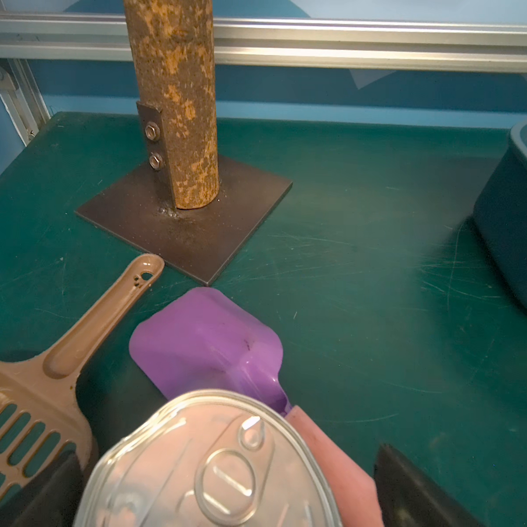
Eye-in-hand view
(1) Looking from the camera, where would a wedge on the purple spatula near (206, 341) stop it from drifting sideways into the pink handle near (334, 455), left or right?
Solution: right
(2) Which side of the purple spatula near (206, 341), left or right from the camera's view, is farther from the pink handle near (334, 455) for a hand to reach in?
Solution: left
